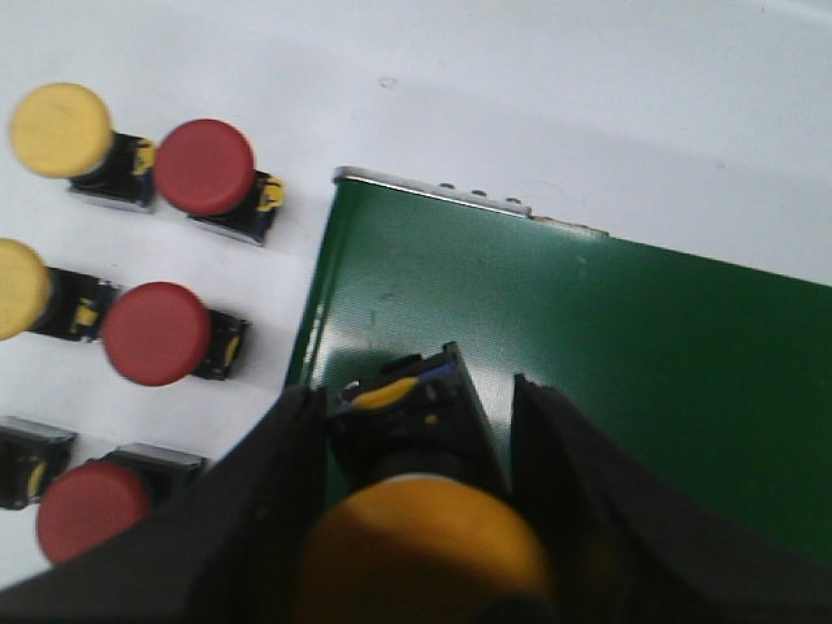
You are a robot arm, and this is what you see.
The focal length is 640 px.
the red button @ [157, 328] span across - 3.8 cm.
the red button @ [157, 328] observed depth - 23.3 cm.
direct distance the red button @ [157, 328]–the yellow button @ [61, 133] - 8.4 cm.
